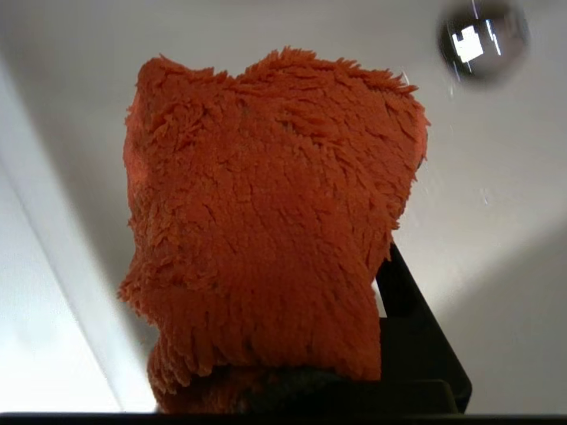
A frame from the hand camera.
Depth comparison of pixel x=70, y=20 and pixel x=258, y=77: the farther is pixel x=70, y=20.
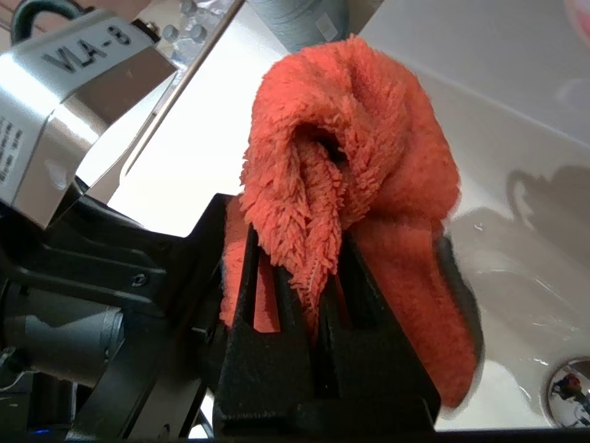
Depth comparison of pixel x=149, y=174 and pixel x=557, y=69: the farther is pixel x=149, y=174.
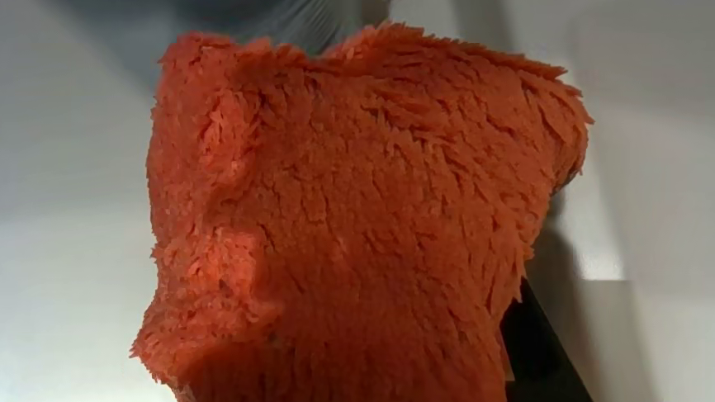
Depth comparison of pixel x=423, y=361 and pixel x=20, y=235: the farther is pixel x=20, y=235.
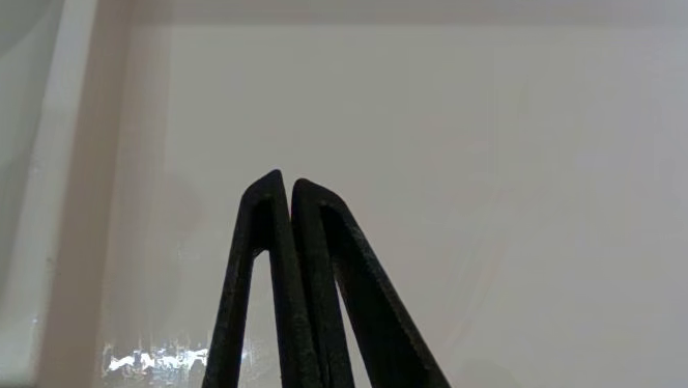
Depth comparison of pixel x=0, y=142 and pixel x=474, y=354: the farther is pixel x=0, y=142.
